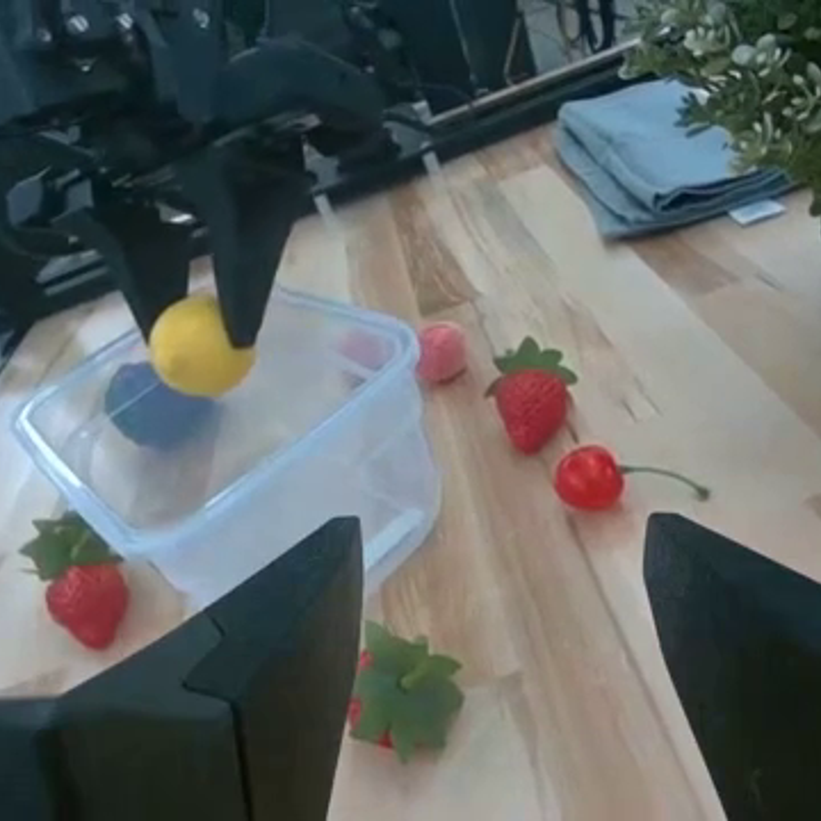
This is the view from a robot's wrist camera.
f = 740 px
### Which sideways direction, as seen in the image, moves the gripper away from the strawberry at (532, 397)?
Left.

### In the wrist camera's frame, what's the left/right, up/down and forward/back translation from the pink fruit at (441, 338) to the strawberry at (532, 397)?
Right by 3.8 centimetres; down by 3.2 centimetres; back by 6.8 centimetres.

